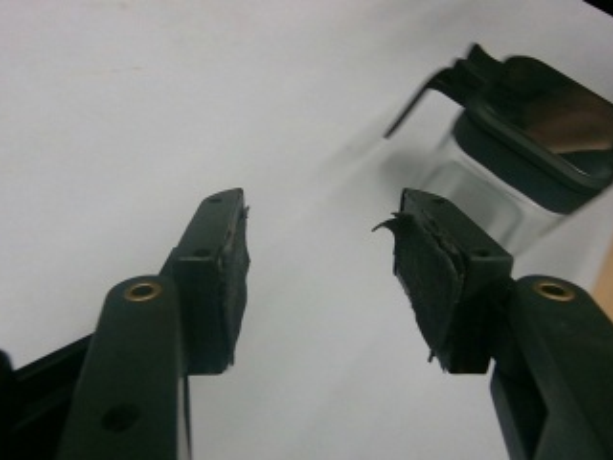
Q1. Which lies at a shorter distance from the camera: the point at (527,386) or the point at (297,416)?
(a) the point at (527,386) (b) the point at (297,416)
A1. (a)

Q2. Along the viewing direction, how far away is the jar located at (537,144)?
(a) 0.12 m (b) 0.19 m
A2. (b)

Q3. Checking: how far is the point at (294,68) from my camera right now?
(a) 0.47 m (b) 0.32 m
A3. (b)

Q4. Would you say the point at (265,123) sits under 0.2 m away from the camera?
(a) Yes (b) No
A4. (b)

